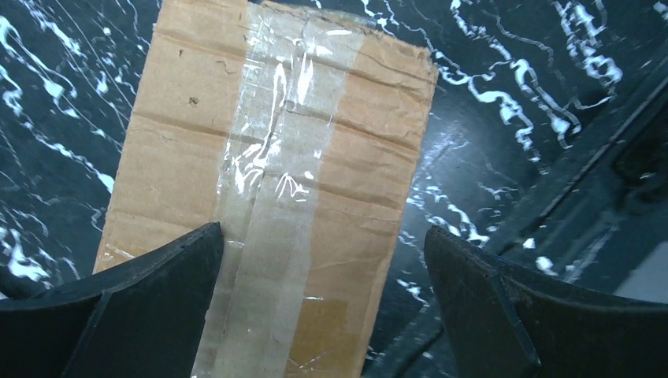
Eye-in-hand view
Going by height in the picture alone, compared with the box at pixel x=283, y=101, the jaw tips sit lower.
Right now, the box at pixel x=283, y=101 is 59 mm from the gripper tips.
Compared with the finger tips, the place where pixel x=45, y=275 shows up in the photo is lower.
